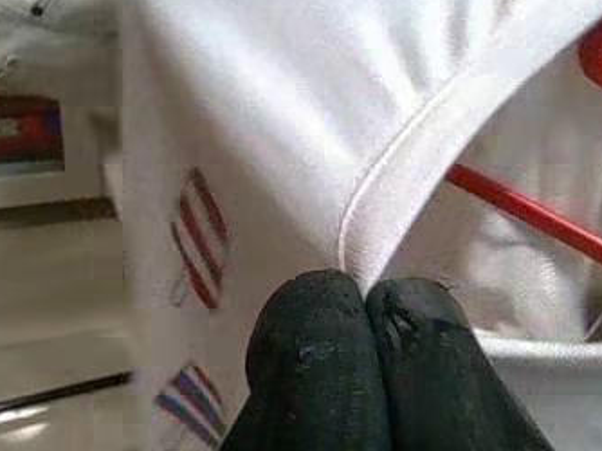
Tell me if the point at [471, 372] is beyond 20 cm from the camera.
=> No
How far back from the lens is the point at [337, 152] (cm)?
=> 13 cm.
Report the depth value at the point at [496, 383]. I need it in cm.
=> 7 cm, roughly.
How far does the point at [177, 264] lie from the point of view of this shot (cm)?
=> Somewhere near 22 cm.
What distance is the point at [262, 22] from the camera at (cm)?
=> The depth is 18 cm.
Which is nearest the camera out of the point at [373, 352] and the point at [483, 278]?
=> The point at [373, 352], I think.
